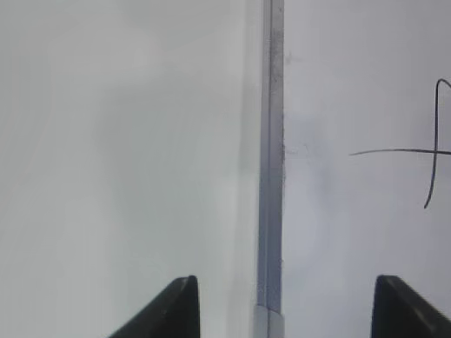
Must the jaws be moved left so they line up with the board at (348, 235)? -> no
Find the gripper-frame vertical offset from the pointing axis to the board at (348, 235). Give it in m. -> 0.063 meters down
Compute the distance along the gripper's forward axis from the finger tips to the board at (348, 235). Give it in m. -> around 0.173 meters
